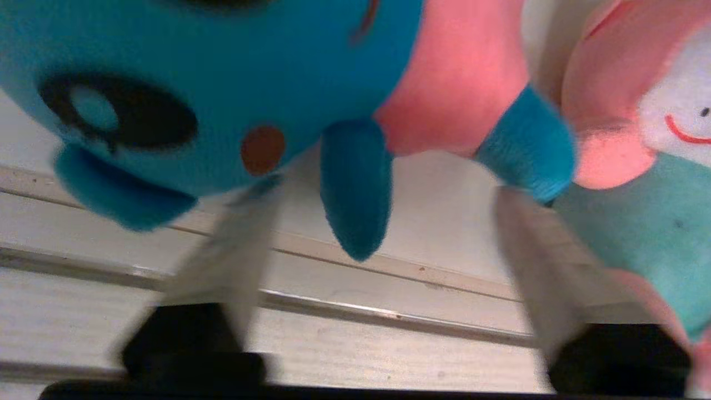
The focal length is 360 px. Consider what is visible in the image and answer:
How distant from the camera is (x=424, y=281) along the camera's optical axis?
237 millimetres

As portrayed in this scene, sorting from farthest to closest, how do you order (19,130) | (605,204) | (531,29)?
(531,29) → (605,204) → (19,130)

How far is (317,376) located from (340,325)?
0.033m

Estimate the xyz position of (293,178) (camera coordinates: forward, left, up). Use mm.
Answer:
(197, 33, 15)

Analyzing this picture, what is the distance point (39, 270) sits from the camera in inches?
6.57

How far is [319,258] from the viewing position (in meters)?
0.211

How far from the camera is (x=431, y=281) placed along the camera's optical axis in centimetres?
23.9

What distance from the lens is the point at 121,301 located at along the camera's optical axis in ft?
0.587

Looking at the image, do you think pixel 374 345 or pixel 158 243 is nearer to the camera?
pixel 158 243

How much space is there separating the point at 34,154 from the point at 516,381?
0.328 metres

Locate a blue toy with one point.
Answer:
(233, 83)

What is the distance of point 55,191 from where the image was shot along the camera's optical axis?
6.55 inches

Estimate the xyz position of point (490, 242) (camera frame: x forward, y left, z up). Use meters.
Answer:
(0.246, -0.092, -0.026)

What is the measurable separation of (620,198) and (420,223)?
10.7cm

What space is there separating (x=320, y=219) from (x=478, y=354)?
0.154 m

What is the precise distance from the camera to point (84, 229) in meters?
0.171

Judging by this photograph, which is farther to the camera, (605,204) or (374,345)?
(374,345)

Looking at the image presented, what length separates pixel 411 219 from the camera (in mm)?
225
